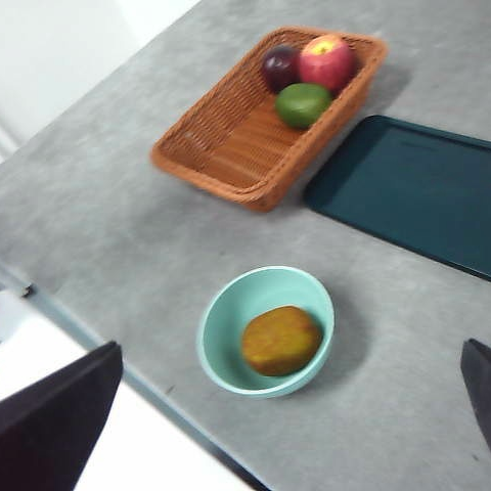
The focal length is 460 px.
* **the mint-teal bowl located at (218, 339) ahead of fingertips along the approach axis (cm):** 25.6
* **the orange-brown fruit ahead of fingertips along the approach axis (cm):** 23.4
* **the plate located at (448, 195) ahead of fingertips along the approach axis (cm):** 36.8
* **the plate horizontal side vs hand:** right
* **the mint-teal bowl L/R of the gripper:** left
* **the orange-brown fruit left-right offset from the fingertips (cm):** left by 0.9
